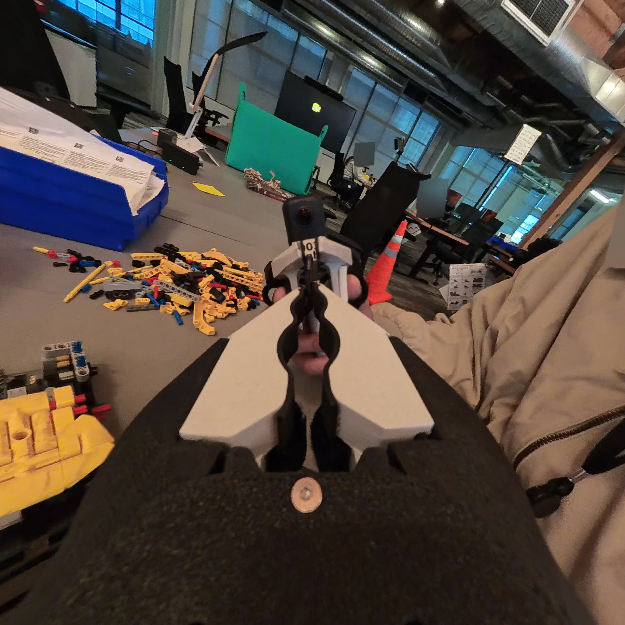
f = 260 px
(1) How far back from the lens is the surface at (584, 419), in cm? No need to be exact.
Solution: Around 24 cm
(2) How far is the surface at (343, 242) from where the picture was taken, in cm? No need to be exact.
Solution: Around 108 cm
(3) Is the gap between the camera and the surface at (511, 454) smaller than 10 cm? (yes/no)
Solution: No
